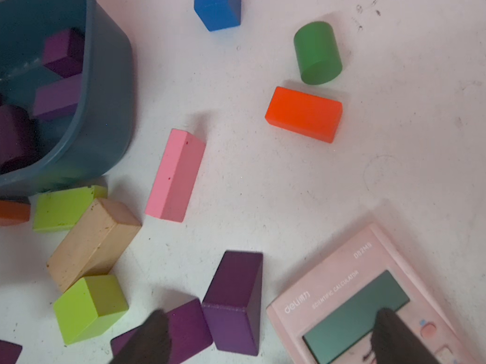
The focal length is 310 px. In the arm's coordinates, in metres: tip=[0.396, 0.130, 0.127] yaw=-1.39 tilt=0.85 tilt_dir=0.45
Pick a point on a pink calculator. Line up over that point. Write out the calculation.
Pink calculator: pixel (324, 311)
Going straight down, the gripper lands at: (318, 301)
Gap right in the image ≈ 0.003 m
Gap up in the image ≈ -0.005 m
Image right, in the arm's axes = (cos(yaw), sin(yaw)) = (cos(-1.39), sin(-1.39)) = (0.180, -0.984)
Image up, in the arm's axes = (-sin(yaw), cos(yaw)) = (0.984, 0.180)
Move = gap right × image right + gap up × image up = 0.003 × (0.180, -0.984) + (-0.005) × (0.984, 0.180) = (-0.004, -0.004) m
New position = tip + move = (0.396, 0.130) + (-0.004, -0.004) = (0.392, 0.126) m
Length of the move = √((-0.004)² + (-0.004)²) = 0.006 m
Lined up before the move (within 0.02 m)? 0.006 < 0.02, so yes
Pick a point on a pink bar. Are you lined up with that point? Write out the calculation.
Pink bar: pixel (180, 162)
Going straight down, the gripper lands at: (318, 301)
Gap right in the image ≈ -0.094 m
Gap up in the image ≈ 0.084 m
Image right, in the arm's axes = (cos(yaw), sin(yaw)) = (cos(-1.39), sin(-1.39)) = (0.180, -0.984)
Image up, in the arm's axes = (-sin(yaw), cos(yaw)) = (0.984, 0.180)
Move = gap right × image right + gap up × image up = -0.094 × (0.180, -0.984) + 0.084 × (0.984, 0.180) = (0.066, 0.108) m
New position = tip + move = (0.396, 0.130) + (0.066, 0.108) = (0.462, 0.238) m
Length of the move = √(0.066² + 0.108²) = 0.127 m
Lined up (within 0.02 m)? 0.127 ≥ 0.02, so no
